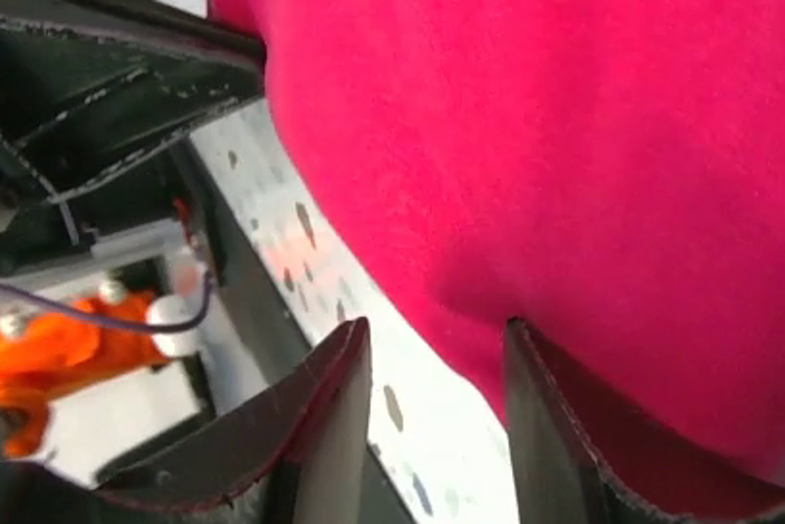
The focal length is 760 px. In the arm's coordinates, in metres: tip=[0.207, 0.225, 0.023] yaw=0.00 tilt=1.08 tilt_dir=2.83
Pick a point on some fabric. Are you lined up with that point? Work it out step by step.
Fabric: at (651, 58)
Going straight down, the gripper lands at: (466, 327)
Gap right in the image ≈ 0.036 m
Gap up in the image ≈ 0.067 m
Image right, in the arm's axes = (cos(yaw), sin(yaw)) = (cos(0.00), sin(0.00)) = (1.000, 0.000)
Image up, in the arm's axes = (-sin(yaw), cos(yaw)) = (0.000, 1.000)
Move = gap right · image right + gap up · image up = 0.036 · (1.000, 0.000) + 0.067 · (0.000, 1.000) = (0.036, 0.067) m
Target = tip + move = (0.207, 0.225) + (0.036, 0.067) = (0.243, 0.292) m
Length of the move = √(0.036² + 0.067²) = 0.076 m
Lined up (within 0.02 m)? 0.076 ≥ 0.02, so no
